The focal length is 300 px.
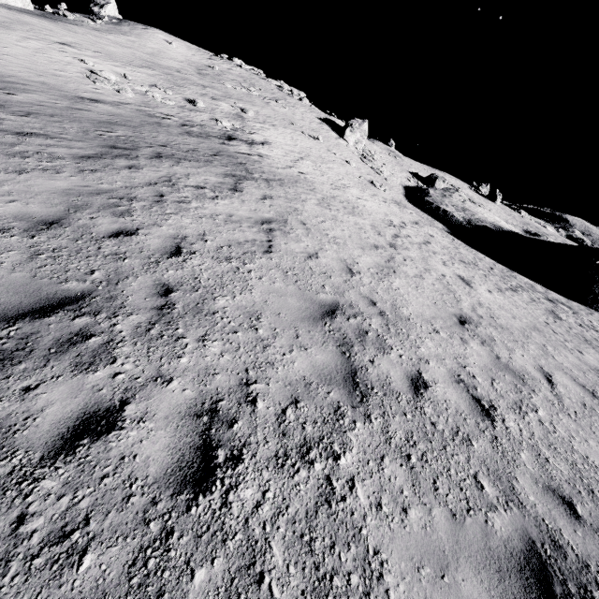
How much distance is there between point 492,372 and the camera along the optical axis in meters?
5.77

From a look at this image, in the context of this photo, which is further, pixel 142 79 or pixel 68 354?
pixel 142 79

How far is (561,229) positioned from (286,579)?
103741mm

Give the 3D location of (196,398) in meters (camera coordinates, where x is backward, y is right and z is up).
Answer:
(-3.17, -1.10, -1.05)

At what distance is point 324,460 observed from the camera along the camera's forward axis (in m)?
3.02

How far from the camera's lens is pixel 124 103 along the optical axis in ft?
53.8

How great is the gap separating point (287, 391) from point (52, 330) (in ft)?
9.15

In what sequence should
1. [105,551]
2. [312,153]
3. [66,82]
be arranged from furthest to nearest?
[312,153] → [66,82] → [105,551]

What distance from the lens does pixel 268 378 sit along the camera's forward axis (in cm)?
372

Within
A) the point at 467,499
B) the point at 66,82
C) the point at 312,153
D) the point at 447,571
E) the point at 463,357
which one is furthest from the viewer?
the point at 312,153

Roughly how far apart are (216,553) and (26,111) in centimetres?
1417

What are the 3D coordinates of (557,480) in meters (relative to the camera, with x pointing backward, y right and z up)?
(-3.77, 3.24, -2.28)

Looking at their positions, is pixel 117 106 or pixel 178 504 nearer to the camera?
pixel 178 504

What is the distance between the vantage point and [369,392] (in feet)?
13.4

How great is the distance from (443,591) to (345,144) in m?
39.9

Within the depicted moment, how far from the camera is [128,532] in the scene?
6.96 ft

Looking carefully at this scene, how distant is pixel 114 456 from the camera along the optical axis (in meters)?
2.50

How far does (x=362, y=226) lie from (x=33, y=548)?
40.6 ft

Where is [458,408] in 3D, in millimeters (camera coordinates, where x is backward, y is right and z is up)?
(-4375, 2317, -1593)

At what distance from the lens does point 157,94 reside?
2003cm

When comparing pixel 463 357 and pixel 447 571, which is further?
pixel 463 357

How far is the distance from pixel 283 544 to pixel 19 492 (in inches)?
77.1

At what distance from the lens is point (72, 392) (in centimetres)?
287
